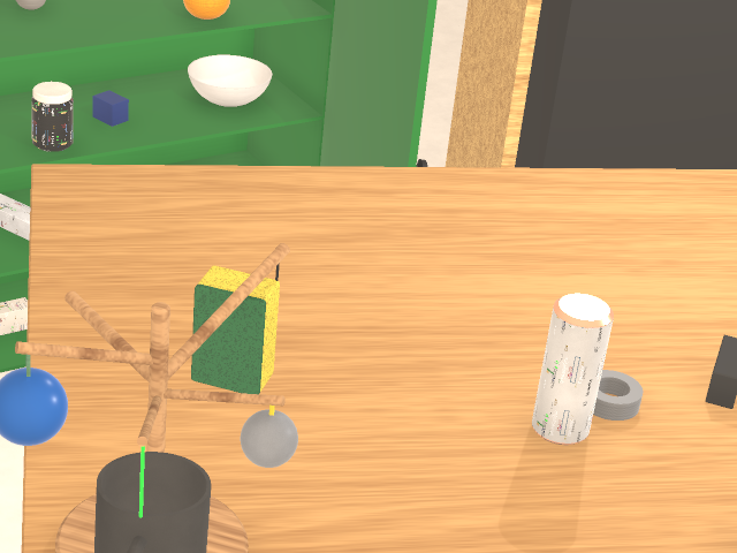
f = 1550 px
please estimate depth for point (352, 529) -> 1.28m.
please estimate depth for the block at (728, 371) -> 1.48m.
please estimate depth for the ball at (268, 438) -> 1.12m.
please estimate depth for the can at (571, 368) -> 1.37m.
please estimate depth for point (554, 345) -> 1.37m.
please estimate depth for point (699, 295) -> 1.67m.
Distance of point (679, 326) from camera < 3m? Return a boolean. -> True
